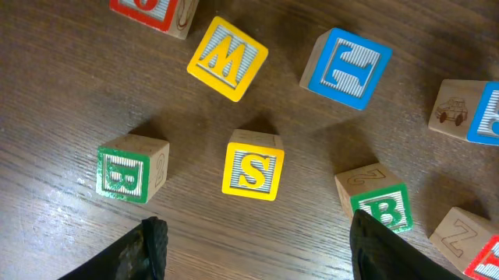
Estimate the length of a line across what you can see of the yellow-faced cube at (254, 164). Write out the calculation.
Real size ≈ 3.0 cm
Opposite edges: (225, 160), (281, 169)
Size in the image = √((281 − 225)² + (169 − 160)²) = 57 px
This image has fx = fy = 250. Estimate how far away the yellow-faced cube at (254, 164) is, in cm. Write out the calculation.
Depth = focal length × real size ÷ size in the image = 250 × 3.0 ÷ 57 = 13.2 cm
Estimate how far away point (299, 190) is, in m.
0.170
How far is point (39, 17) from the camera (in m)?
0.151
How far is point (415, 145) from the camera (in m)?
0.158
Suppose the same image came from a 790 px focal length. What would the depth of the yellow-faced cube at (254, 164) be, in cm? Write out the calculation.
Depth = focal length × real size ÷ size in the image = 790 × 3.0 ÷ 57 = 41.6 cm
